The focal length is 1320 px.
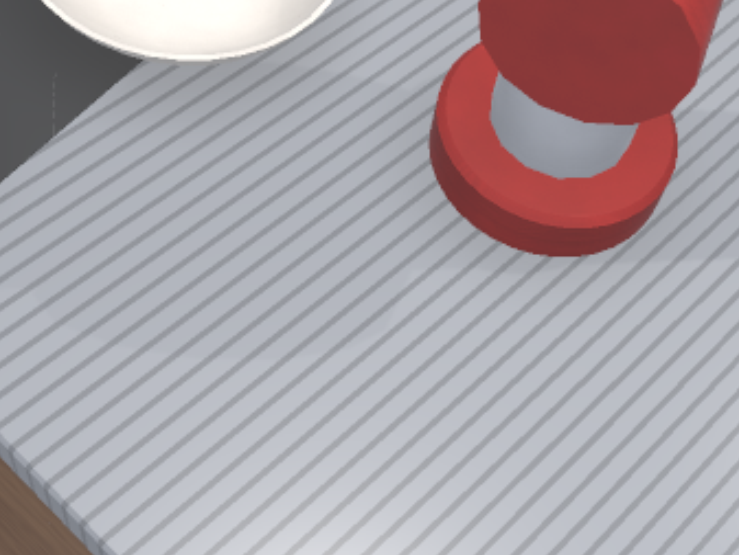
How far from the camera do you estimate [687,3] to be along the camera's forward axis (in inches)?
20.04

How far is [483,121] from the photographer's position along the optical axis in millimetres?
656

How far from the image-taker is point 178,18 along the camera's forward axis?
706 millimetres

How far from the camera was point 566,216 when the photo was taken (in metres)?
0.632

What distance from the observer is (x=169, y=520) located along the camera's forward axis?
572 millimetres

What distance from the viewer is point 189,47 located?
69.7cm

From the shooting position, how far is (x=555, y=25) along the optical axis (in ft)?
1.766

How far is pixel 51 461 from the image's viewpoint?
581 millimetres
